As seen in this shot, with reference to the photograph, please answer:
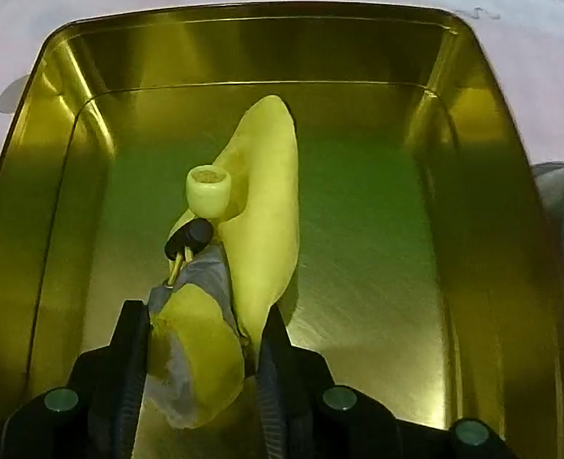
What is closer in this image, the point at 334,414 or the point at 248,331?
the point at 334,414

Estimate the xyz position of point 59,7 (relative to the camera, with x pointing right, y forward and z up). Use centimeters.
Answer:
(-13.3, 22.7, 13.7)

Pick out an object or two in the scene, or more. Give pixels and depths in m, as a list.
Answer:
- toy (268, 208): 0.112 m
- gold metal tin (0, 229): 0.125 m

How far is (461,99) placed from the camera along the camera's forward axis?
0.558ft

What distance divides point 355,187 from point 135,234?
0.09 m

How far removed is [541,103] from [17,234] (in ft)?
0.83

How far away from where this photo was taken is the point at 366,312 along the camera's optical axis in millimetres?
160

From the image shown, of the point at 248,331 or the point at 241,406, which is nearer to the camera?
the point at 248,331

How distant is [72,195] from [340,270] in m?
0.11

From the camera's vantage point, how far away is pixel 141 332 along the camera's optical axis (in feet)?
0.32

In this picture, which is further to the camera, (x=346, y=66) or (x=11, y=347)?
(x=346, y=66)

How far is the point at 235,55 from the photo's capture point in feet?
0.59

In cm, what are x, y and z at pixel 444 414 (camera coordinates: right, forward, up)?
(6.1, 14.5, -6.6)

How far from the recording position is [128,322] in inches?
3.92

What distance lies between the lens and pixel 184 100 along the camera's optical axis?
0.636 feet

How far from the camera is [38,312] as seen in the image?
0.485 ft

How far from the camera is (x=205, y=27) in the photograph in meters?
0.16

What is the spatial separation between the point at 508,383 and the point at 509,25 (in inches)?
8.14
